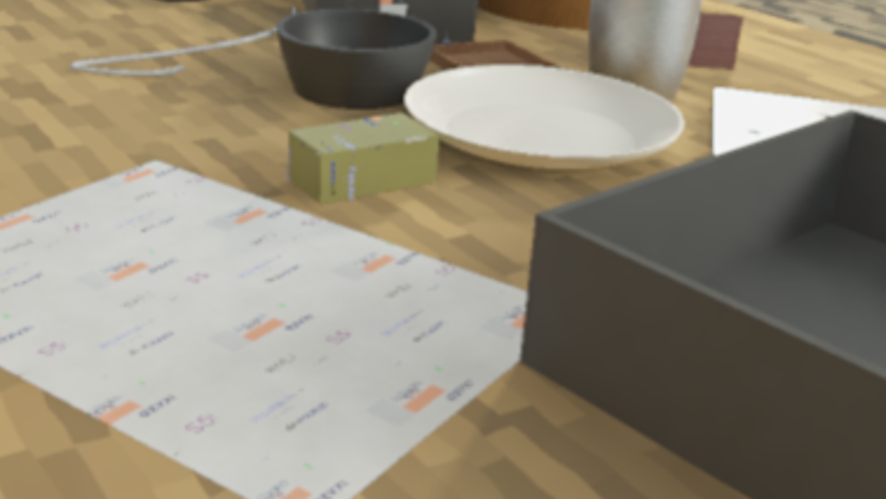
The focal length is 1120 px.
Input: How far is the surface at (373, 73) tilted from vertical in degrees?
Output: About 15°.
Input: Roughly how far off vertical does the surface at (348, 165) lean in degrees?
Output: About 0°.
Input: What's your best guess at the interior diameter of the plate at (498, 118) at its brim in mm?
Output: About 186 mm.
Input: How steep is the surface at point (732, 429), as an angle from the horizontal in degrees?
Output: About 90°.
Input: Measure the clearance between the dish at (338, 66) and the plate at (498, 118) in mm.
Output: About 9 mm.
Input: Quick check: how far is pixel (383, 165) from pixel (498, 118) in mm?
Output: About 159 mm.
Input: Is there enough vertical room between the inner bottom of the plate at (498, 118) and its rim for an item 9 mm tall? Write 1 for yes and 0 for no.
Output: 1
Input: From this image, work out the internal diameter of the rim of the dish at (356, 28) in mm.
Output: About 110 mm.
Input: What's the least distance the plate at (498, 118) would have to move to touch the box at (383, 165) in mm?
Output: About 16 mm.
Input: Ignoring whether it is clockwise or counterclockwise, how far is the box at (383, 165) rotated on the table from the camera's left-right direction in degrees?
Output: About 34°.
